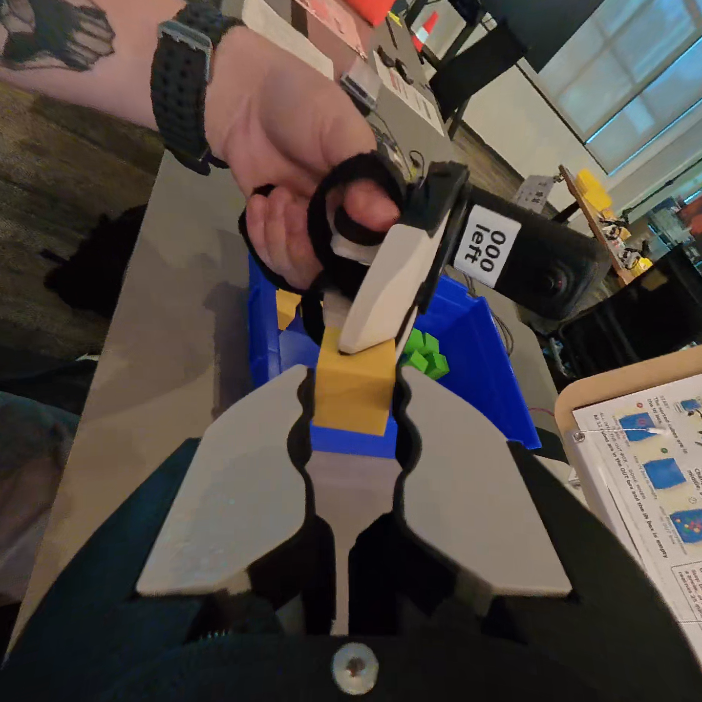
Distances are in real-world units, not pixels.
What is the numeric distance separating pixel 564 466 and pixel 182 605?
70.5 cm

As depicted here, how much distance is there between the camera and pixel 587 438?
46.5 cm

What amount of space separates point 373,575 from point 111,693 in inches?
12.02

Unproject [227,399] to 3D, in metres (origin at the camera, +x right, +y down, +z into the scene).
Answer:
(-0.106, 0.046, 0.338)

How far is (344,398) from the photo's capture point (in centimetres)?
12.8

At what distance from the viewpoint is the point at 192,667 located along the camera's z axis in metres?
0.045

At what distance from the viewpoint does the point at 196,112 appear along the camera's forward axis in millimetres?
223

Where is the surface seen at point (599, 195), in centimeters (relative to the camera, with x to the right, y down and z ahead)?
(188.8, -113.2, 314.0)

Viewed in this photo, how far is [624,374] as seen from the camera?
48.9 cm

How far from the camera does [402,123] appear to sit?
118.8cm

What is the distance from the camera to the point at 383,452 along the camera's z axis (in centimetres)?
38.2

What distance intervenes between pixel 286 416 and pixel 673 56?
6.823 meters

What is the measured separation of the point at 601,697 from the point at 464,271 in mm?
234

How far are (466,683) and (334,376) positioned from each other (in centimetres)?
8.9

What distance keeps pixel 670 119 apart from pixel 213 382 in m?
7.138

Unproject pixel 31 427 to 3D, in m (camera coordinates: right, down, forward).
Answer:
(-0.296, 0.075, 0.362)

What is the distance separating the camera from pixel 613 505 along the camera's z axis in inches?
16.07

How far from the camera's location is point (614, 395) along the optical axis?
483 mm
